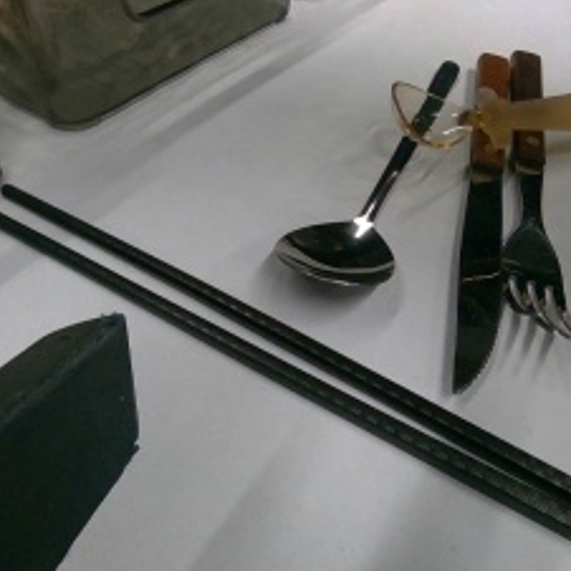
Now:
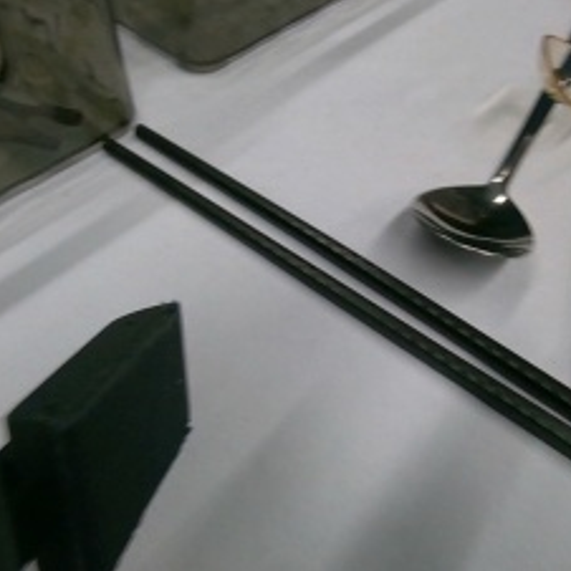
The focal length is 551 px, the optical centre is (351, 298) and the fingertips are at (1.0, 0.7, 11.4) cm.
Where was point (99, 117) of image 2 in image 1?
out of view
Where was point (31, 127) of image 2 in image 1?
out of view
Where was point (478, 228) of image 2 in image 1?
[342, 261]
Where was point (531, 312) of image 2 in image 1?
[397, 334]
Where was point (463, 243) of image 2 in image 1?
[326, 277]
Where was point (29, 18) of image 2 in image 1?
out of view
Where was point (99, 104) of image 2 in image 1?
out of view
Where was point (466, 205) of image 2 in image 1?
[330, 241]
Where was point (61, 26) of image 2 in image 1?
out of view
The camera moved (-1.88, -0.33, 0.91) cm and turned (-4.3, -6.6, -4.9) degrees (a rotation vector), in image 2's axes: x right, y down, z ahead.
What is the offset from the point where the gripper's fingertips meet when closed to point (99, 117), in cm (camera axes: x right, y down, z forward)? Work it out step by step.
Match in image 1: out of view, so can't triangulate
Estimated depth ≈ 16.7 cm
Right of the camera = (x − centre x) × depth ÷ focal length = (99 − 351) × 16.7 ÷ 551 = -7.6 cm
Down from the camera = (y − centre y) × depth ÷ focal length = (117 − 298) × 16.7 ÷ 551 = -5.5 cm
Offset = (right, down, depth) − fingertips = (-7.6, -5.5, 16.7) − (1.0, 0.7, 11.4) = (-8.6, -6.2, 5.3) cm
Between the fingers? no
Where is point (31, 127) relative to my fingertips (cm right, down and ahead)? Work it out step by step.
Match in image 1: out of view, so can't triangulate
Estimated depth ≈ 15.0 cm
Right of the camera = (x − centre x) × depth ÷ focal length = (31 − 351) × 15.0 ÷ 551 = -8.7 cm
Down from the camera = (y − centre y) × depth ÷ focal length = (127 − 298) × 15.0 ÷ 551 = -4.7 cm
Offset = (right, down, depth) − fingertips = (-8.7, -4.7, 15.0) − (1.0, 0.7, 11.4) = (-9.7, -5.4, 3.6) cm
Between the fingers? no
